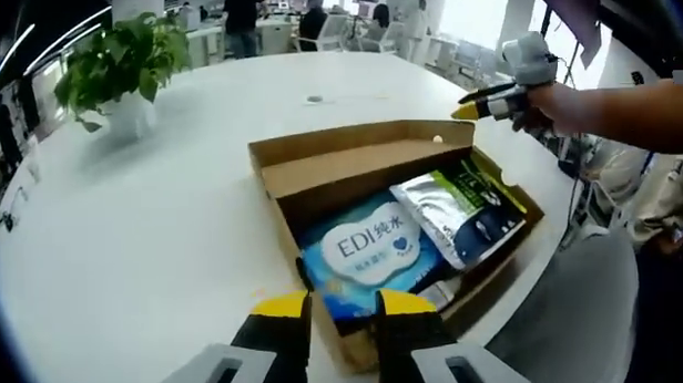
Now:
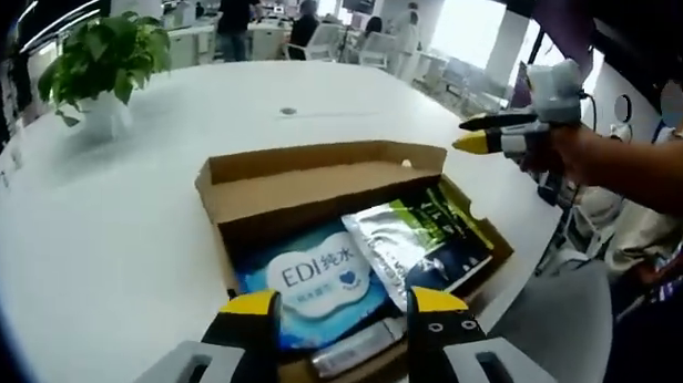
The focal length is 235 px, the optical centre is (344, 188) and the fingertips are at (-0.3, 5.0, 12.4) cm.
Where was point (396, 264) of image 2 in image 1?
[444, 227]
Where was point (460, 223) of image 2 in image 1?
[494, 189]
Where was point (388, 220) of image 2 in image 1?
[431, 189]
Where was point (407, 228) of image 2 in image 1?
[448, 195]
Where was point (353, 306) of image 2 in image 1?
[407, 270]
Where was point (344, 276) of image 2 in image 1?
[397, 242]
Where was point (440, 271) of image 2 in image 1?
[483, 232]
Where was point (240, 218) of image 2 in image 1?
[297, 192]
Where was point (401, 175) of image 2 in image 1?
[436, 148]
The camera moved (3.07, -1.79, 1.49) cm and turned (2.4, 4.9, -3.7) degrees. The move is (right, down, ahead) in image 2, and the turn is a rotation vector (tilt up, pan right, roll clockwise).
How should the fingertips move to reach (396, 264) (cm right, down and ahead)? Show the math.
In image 1: (444, 227)
Lens distortion: too large to triangulate
Estimated depth: about 21.4 cm
Right of the camera: about 5.0 cm
Down from the camera: about 7.3 cm
From the fingertips = (right, down, depth) - fingertips = (5.0, 7.3, 21.4) - (-0.3, 5.0, 12.4) = (5.3, 2.3, 9.0) cm
Between the fingers? no
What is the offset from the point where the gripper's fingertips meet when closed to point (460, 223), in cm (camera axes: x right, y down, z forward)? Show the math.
In image 1: (494, 189)
Lens distortion: too large to triangulate
Estimated depth: about 27.0 cm
Right of the camera: about 14.7 cm
Down from the camera: about 4.4 cm
From the fingertips = (right, down, depth) - fingertips = (14.7, 4.4, 27.0) - (-0.3, 5.0, 12.4) = (15.0, -0.6, 14.6) cm
Between the fingers? no
